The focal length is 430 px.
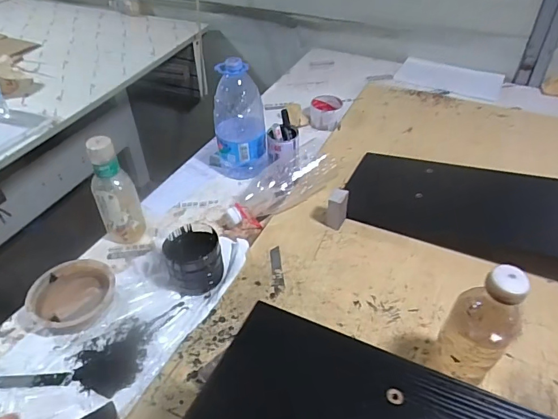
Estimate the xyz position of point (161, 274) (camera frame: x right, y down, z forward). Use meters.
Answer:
(-0.205, 0.112, 0.751)

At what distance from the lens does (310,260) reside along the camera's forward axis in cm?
76.6

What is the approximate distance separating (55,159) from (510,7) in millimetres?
1691

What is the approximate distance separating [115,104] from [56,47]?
46.8 cm

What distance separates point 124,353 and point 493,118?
1.097m

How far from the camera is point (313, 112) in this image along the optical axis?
114.7 centimetres

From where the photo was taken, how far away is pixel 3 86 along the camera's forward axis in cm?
126.6

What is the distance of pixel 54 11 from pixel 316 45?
46.30 inches

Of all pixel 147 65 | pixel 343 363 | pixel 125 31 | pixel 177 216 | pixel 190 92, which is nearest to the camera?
pixel 343 363

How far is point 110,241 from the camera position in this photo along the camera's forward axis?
823mm

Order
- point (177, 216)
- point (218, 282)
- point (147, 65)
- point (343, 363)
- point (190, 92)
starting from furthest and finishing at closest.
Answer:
point (190, 92)
point (147, 65)
point (177, 216)
point (218, 282)
point (343, 363)

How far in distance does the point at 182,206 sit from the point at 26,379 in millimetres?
415

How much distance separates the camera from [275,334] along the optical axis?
1.901ft

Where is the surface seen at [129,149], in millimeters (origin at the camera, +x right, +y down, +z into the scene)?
(-748, -303, 2173)

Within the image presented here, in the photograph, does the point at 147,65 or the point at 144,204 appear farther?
the point at 147,65

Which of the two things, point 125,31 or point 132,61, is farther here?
point 125,31

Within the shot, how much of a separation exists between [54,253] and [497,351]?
199.6 centimetres

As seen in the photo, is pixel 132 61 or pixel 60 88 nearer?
pixel 60 88

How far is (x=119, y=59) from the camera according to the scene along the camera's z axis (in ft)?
4.833

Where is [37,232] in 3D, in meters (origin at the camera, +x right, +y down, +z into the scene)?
(-1.093, 0.106, 1.960)

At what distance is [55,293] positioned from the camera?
716mm

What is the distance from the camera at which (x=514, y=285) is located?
45.5cm

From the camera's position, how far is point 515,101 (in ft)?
4.729
